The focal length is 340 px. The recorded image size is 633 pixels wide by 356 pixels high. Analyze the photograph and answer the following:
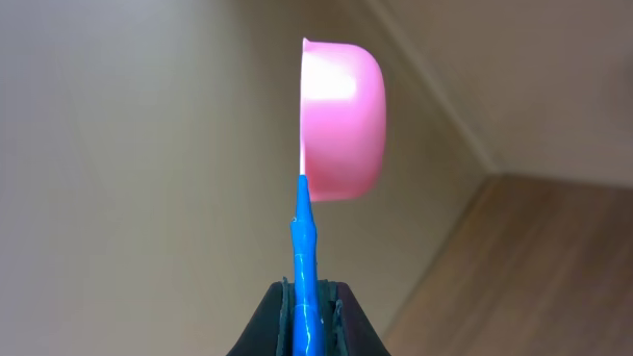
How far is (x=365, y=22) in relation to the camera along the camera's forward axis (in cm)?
51.4

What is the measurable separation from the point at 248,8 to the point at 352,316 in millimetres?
456

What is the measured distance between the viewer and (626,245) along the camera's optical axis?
438 mm

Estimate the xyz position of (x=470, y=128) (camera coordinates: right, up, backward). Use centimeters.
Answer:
(28.0, 9.0, -61.5)

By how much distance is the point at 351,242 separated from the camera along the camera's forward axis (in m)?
0.543

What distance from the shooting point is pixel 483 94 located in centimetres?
53.6

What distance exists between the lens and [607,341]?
0.390m

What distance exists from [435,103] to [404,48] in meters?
0.113

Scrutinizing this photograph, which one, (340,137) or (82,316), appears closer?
(340,137)

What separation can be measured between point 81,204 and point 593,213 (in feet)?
2.234

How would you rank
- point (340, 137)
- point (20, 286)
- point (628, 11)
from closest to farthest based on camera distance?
point (340, 137)
point (628, 11)
point (20, 286)

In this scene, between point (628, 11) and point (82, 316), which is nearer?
point (628, 11)

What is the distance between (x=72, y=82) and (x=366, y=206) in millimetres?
429

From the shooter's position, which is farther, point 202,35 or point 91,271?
point 202,35

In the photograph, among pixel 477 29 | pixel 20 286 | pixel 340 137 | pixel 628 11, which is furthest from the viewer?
pixel 477 29

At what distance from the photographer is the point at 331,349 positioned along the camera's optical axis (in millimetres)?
71

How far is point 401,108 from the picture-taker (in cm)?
56.0

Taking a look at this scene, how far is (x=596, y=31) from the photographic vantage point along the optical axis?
1.199ft

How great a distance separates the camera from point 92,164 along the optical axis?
387 mm

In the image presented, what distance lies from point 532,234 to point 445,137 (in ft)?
0.687

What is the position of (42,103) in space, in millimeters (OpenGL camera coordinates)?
(-307, 83, -369)

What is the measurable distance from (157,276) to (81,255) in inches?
3.45

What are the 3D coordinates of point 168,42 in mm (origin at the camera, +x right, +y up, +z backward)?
(-183, 168, -412)
